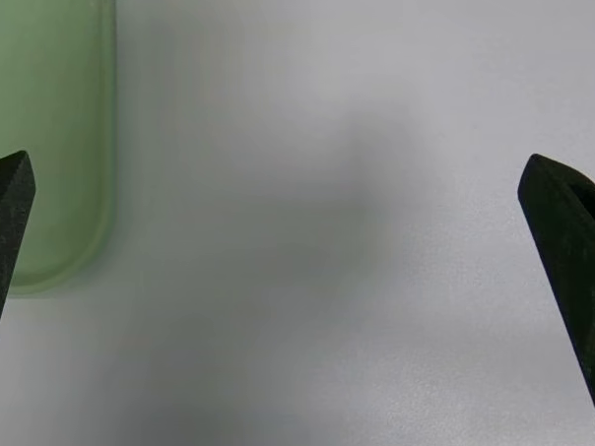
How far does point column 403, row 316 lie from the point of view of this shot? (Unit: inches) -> Point column 403, row 316 sits about 8.7 inches away.
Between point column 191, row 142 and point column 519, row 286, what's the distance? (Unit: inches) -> That's roughly 4.8 inches.
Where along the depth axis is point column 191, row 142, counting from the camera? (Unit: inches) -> Its depth is about 9.0 inches.
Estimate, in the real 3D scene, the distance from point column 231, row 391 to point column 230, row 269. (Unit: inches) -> The distance is about 1.7 inches.
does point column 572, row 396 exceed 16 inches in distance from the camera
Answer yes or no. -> no
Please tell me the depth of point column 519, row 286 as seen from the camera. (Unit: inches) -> Roughly 8.7 inches from the viewpoint.
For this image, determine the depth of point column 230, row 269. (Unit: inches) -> Point column 230, row 269 sits about 8.9 inches away.
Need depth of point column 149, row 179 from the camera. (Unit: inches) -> About 9.0 inches from the camera.
